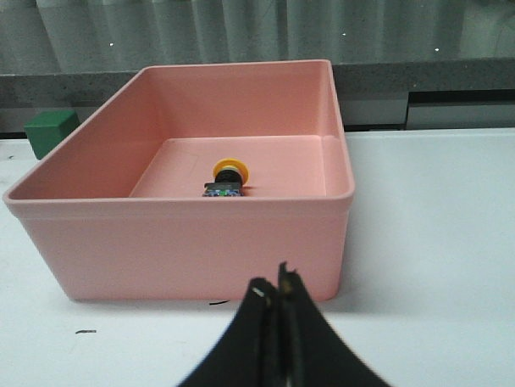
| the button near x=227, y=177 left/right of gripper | left |
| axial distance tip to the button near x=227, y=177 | 30.9 cm |
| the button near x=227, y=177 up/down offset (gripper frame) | 6.4 cm down |
